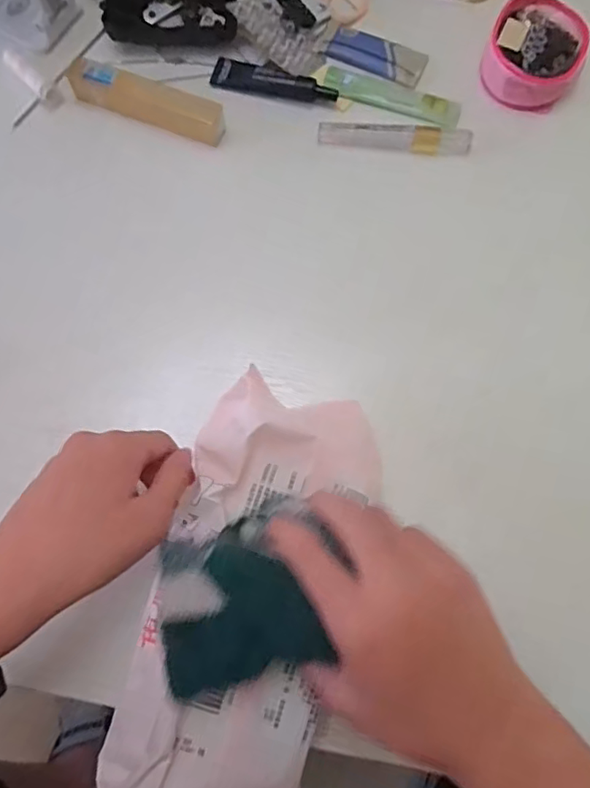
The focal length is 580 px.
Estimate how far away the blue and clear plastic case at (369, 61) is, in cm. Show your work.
Edges: (330, 38), (423, 73)
Physical size ≈ 8.4 cm
Size in pixels = √((423 − 330)² + (73 − 38)²) = 99 px
Depth = focal length × physical size ÷ size in pixels = 580 × 8.4 ÷ 99 = 49.2 cm
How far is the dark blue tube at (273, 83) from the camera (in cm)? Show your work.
Edges: (212, 72), (338, 94)
Physical size ≈ 10.6 cm
Size in pixels = √((338 − 212)² + (94 − 72)²) = 128 px
Depth = focal length × physical size ÷ size in pixels = 580 × 10.6 ÷ 128 = 48.0 cm
